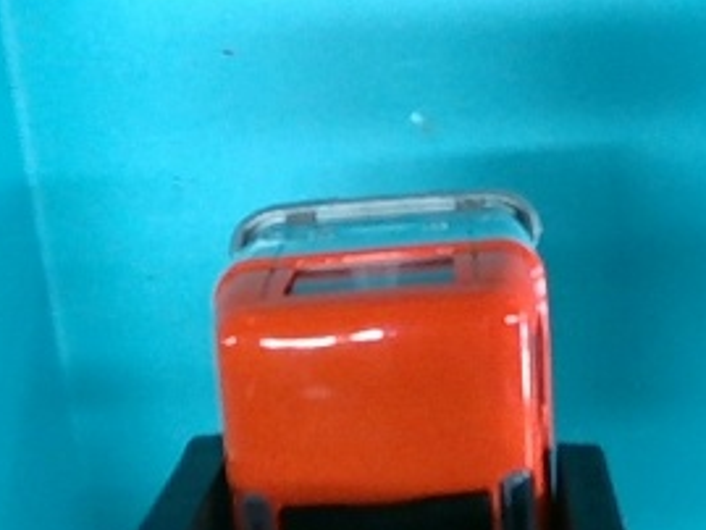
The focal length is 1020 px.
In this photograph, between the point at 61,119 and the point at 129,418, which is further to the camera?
the point at 129,418

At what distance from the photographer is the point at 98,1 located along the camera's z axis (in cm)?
27.0

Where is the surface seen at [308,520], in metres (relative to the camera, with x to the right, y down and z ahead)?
(-0.006, 0.035, 0.146)

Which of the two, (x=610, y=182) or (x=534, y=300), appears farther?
(x=610, y=182)

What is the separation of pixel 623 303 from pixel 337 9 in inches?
4.57

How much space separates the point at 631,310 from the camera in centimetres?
29.0

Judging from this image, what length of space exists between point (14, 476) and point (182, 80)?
11.1 cm

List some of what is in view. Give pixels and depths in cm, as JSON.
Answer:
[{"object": "bus", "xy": [381, 470], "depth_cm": 14.4}]

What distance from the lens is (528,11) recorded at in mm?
265

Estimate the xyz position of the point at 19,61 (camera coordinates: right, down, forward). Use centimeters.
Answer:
(-8.8, -5.5, 27.6)

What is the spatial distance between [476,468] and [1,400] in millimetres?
169

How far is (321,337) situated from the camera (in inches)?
5.53

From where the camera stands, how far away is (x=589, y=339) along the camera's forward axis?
0.963ft

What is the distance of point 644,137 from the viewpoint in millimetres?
274

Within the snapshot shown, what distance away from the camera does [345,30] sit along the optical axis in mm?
269

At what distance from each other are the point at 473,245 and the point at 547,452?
0.103ft

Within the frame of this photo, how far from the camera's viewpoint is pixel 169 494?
0.484 feet

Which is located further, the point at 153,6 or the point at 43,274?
the point at 43,274
